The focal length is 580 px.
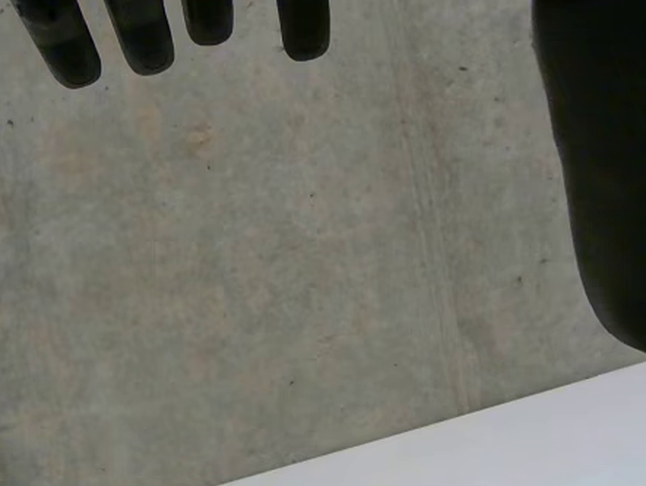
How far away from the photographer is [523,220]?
0.724 metres

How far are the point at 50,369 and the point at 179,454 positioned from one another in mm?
181

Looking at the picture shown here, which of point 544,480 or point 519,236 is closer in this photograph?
point 544,480

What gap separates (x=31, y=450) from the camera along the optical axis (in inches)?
26.29

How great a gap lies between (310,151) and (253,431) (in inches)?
13.57

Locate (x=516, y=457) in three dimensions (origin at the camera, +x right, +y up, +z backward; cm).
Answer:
(20.9, -23.1, -62.7)

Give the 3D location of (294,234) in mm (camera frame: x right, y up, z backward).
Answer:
(-34, 10, -681)

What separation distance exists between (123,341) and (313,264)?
0.239 metres

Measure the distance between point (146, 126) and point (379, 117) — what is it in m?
0.269

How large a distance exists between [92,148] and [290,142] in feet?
0.728

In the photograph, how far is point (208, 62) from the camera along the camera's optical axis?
642 millimetres

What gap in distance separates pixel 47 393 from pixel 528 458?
1.776 ft

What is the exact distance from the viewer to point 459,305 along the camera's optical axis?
2.379 feet

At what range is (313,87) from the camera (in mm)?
663

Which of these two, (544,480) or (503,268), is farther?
(503,268)

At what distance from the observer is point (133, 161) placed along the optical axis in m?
0.643

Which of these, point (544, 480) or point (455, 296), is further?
point (455, 296)

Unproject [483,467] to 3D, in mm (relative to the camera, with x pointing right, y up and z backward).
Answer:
(171, -240, -622)

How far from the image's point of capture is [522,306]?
2.424ft

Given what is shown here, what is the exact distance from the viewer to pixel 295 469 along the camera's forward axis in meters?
0.700

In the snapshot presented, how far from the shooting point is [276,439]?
0.711 m
